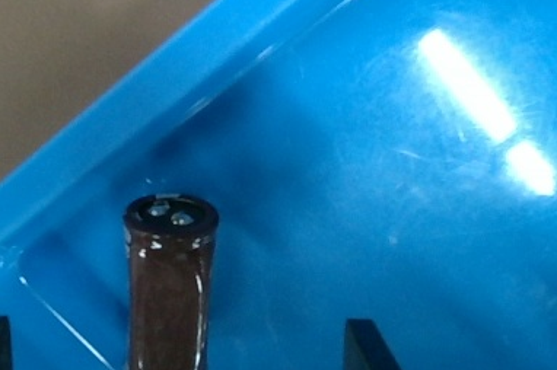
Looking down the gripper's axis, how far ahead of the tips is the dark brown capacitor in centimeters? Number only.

0.6

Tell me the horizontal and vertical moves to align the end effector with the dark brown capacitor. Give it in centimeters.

0.3 to the left, 1.3 up

